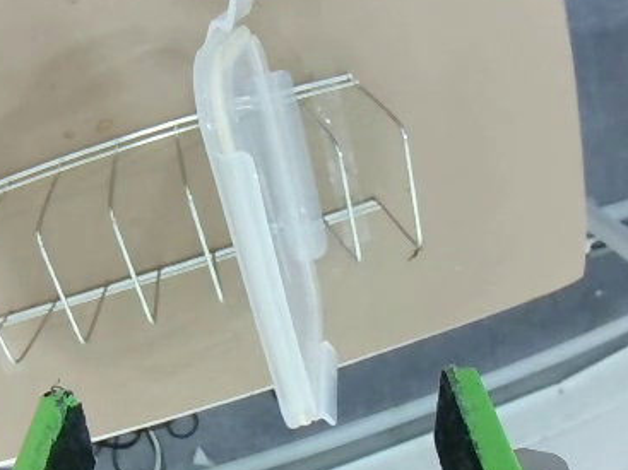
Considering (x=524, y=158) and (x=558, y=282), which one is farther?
(x=558, y=282)

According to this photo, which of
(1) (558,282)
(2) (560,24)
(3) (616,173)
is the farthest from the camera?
(3) (616,173)

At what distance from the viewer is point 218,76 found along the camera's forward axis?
223 millimetres

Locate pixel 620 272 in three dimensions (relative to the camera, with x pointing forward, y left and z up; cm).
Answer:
(165.0, -88.5, -10.1)

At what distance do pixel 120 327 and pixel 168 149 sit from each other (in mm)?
129

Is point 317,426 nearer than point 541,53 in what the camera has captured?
No

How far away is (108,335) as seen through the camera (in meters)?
0.409

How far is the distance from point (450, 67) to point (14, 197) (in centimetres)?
29.0

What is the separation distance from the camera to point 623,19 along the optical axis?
1352mm

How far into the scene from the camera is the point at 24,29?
0.323 metres

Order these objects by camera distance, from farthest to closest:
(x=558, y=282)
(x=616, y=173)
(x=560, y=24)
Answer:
(x=616, y=173), (x=558, y=282), (x=560, y=24)

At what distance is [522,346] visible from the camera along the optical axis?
1.665m

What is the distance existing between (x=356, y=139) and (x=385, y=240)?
0.076 m

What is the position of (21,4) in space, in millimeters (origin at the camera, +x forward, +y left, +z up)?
(317, 167, 136)

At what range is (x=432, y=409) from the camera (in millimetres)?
1651

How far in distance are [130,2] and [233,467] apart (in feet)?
4.881

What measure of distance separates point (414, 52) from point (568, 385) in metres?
1.522

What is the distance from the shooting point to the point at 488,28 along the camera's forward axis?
1.258 ft

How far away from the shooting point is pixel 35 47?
32.8 centimetres

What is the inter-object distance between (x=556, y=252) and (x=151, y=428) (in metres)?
1.301

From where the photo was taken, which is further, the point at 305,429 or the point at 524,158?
the point at 305,429

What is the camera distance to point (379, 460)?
158.7cm

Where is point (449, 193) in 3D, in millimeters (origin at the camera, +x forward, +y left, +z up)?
(424, -93, 29)
